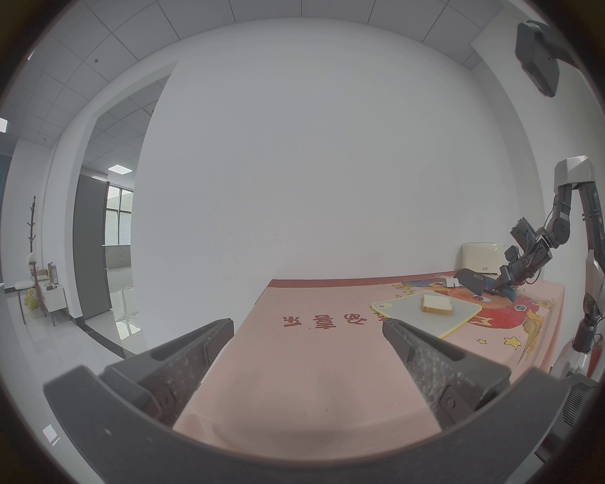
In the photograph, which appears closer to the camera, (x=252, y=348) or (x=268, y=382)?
(x=268, y=382)

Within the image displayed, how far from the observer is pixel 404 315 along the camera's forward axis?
320 millimetres

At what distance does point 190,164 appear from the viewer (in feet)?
2.128

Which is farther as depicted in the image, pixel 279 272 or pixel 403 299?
pixel 279 272

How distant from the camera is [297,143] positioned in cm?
66.3

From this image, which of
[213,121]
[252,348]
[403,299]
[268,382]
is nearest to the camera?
[268,382]

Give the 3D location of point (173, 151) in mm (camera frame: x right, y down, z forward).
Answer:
(-691, -474, 645)

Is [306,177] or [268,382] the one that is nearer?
[268,382]

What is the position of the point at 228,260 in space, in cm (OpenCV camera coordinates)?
(-33.1, 7.7, 67.3)

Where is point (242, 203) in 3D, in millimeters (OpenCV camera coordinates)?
(-269, -167, 667)

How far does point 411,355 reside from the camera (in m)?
0.065

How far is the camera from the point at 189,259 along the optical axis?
0.665 meters

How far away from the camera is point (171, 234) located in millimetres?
658

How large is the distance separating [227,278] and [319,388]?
63.3 centimetres

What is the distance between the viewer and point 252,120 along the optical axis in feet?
2.122

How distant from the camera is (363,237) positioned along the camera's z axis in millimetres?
697

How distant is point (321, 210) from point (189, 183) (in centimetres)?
63.3

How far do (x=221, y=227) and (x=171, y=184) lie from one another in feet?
1.219

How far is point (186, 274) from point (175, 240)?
0.557 ft

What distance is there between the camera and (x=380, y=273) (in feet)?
2.308

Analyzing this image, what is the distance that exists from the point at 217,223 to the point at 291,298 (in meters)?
0.466

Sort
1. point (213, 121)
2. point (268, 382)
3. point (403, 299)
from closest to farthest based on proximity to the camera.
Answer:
point (268, 382) < point (403, 299) < point (213, 121)

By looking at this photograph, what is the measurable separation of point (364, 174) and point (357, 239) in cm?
29.9
